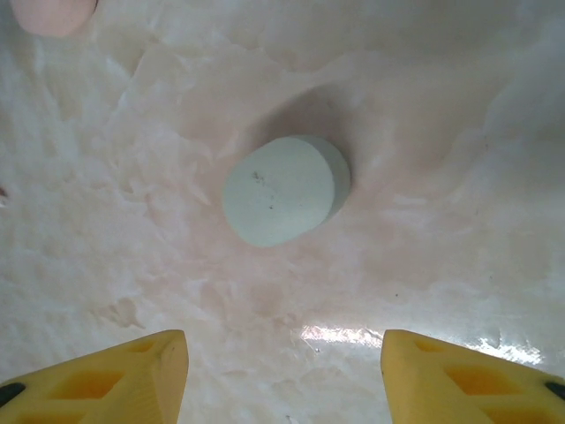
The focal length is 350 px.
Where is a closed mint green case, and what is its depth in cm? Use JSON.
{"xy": [282, 189], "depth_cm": 14.1}
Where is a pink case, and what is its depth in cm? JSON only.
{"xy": [53, 13], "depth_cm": 19.6}
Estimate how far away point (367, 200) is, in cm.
15.1
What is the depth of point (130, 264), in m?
0.260
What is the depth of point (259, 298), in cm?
19.9
